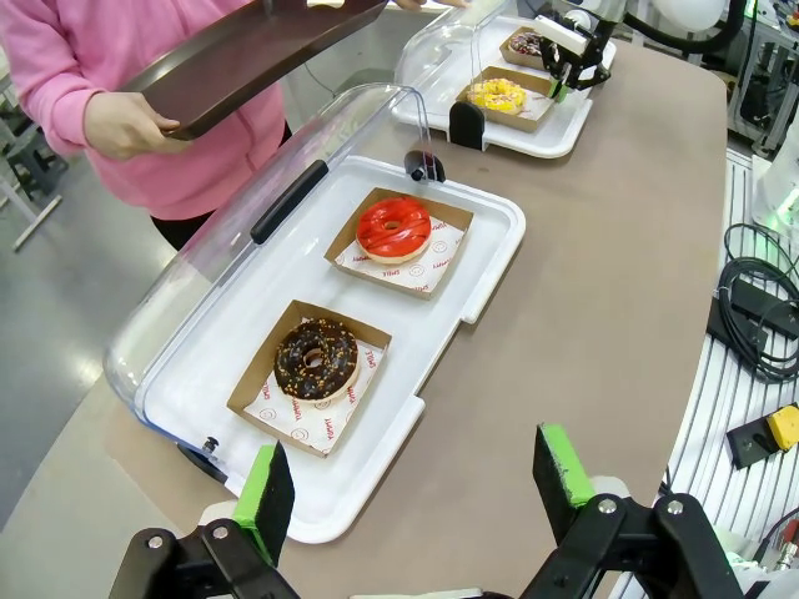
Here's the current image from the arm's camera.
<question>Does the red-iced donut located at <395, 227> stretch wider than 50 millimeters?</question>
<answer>yes</answer>
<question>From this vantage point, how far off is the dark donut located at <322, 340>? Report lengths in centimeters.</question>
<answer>47 centimeters</answer>
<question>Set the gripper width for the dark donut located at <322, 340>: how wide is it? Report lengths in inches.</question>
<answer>4 inches</answer>
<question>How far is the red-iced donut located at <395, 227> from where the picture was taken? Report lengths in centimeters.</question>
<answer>54 centimeters</answer>
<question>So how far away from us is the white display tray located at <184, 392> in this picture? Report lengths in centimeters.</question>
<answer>49 centimeters</answer>
